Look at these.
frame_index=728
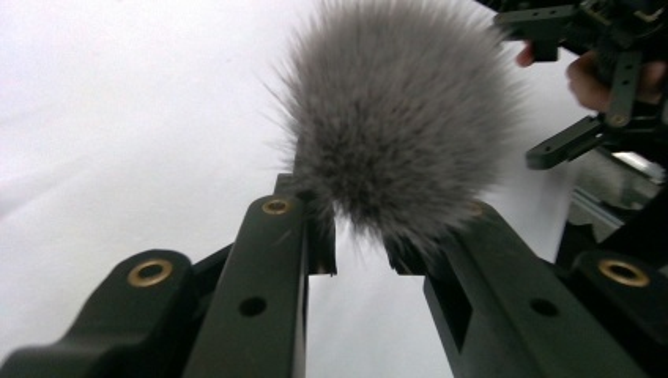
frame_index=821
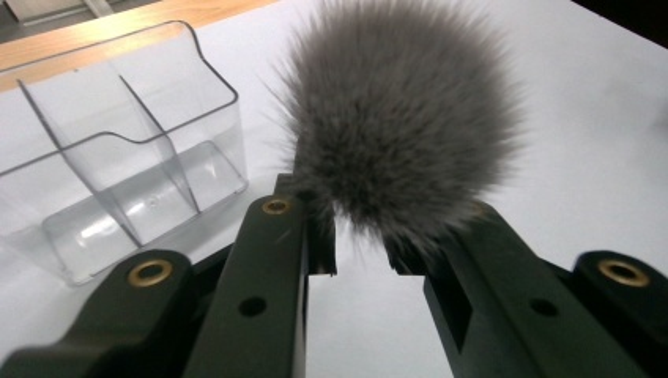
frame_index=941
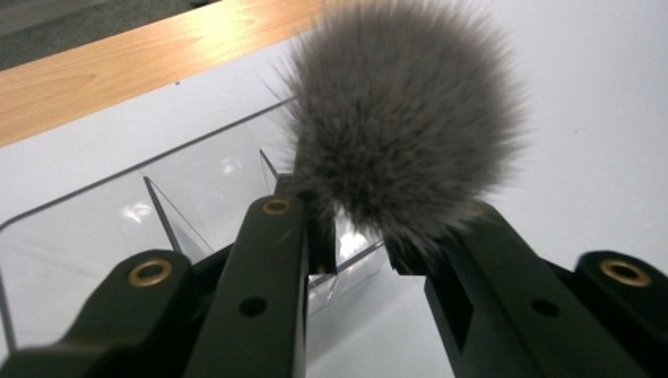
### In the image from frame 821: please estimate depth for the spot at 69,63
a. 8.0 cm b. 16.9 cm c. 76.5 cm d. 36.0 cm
b.

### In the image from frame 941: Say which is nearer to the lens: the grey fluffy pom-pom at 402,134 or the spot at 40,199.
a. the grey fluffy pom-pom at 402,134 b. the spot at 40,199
a.

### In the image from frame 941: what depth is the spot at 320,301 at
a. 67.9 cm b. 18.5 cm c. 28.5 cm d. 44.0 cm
b.

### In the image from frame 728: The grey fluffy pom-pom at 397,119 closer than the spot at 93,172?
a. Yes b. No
a.

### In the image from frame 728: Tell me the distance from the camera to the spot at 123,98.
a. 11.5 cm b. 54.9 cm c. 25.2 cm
c.

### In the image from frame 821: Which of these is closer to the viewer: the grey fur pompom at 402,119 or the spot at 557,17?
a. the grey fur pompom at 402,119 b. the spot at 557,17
a.

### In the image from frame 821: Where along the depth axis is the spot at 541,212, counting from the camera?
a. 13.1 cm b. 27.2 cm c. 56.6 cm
b.

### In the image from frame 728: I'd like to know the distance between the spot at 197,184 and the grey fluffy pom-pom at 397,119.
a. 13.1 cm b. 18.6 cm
b.

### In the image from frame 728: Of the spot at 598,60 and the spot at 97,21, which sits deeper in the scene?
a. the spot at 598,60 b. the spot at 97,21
b.

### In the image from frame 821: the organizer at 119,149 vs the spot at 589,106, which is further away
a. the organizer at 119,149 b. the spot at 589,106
b.

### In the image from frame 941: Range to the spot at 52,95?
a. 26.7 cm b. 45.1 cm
a.

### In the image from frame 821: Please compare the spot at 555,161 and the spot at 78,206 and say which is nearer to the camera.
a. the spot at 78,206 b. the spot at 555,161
a.

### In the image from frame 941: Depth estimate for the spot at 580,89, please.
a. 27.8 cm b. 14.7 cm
a.

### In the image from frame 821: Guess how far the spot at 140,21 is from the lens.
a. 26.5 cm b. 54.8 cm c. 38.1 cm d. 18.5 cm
c.

